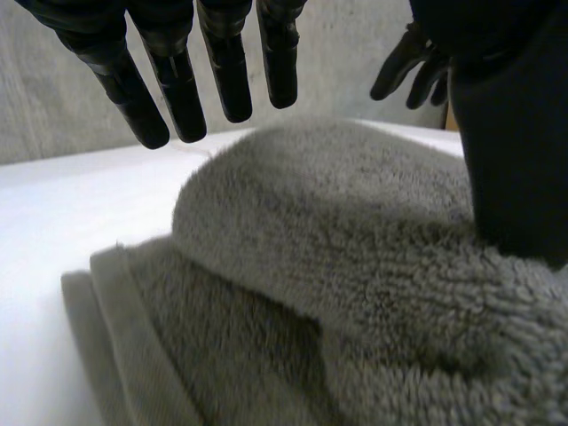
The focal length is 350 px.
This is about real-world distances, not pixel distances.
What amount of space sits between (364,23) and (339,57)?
4.64 inches

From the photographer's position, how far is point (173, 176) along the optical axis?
0.469m

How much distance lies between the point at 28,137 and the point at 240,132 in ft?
1.209

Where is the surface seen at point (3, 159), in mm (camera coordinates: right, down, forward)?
(-424, -86, 522)

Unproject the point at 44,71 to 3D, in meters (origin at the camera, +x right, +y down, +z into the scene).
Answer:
(-0.362, -0.218, 0.521)

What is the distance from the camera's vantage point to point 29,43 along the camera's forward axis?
0.501 m

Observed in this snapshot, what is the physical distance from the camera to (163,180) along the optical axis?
45.3cm

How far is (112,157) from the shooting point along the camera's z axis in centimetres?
55.6

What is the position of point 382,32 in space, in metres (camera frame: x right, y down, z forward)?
(0.263, -0.498, 0.937)

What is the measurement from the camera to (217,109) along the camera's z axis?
0.710 metres

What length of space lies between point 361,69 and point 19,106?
76.9 cm

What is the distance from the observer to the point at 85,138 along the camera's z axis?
0.581 m

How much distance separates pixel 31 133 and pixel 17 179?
0.117 m

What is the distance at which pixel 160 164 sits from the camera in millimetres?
519

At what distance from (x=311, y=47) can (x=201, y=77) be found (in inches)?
11.56

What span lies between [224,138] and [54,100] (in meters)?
0.283

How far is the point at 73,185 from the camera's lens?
43.5 cm

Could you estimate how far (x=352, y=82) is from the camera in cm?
92.8

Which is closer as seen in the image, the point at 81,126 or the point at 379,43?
the point at 81,126

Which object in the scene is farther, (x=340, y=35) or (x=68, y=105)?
(x=340, y=35)
